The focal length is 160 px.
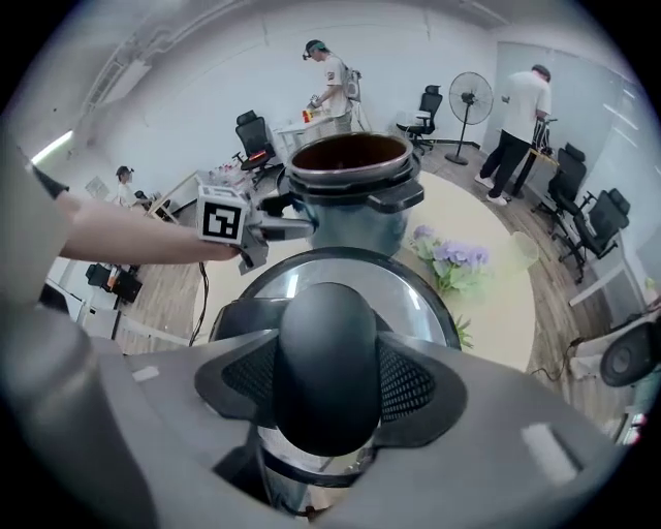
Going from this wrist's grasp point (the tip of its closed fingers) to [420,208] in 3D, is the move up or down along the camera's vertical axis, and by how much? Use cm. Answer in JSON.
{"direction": "up", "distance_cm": 21.1}

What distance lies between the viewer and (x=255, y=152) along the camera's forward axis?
2230 millimetres

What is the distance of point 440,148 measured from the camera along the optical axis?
224.5cm

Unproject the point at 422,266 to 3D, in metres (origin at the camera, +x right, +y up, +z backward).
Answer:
(0.219, -0.017, -0.331)

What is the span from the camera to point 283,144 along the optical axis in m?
1.884

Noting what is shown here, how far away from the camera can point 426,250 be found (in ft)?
0.985

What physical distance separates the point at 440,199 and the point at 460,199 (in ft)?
0.262

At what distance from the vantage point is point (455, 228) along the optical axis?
365 millimetres

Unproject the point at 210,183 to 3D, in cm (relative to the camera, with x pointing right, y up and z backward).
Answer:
(-248.1, 158.0, -260.7)

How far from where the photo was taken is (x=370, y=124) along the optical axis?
7.281ft

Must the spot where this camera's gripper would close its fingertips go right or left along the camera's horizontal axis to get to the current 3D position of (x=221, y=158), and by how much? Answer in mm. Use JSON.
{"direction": "left", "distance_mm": 2080}

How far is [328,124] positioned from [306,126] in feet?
3.701

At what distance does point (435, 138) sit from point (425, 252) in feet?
12.473

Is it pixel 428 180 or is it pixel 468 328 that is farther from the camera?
pixel 428 180

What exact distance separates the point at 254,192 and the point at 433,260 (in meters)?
2.805

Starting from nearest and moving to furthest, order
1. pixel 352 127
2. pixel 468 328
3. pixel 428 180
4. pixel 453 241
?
pixel 468 328 → pixel 453 241 → pixel 428 180 → pixel 352 127

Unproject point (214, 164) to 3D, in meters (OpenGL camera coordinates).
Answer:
(-2.295, 1.887, -2.423)

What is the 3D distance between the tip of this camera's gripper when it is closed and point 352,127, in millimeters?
3250

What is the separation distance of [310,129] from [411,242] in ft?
6.258

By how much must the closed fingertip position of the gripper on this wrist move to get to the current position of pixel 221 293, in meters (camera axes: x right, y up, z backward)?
(-0.302, -0.048, -0.286)

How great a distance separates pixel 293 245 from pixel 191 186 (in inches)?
162.90

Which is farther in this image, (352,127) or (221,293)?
(352,127)

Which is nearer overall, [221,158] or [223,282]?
[223,282]

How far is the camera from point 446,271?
25.3cm

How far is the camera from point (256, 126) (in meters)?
1.923

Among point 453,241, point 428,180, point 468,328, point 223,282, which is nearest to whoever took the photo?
point 468,328

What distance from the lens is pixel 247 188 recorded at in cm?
249.8
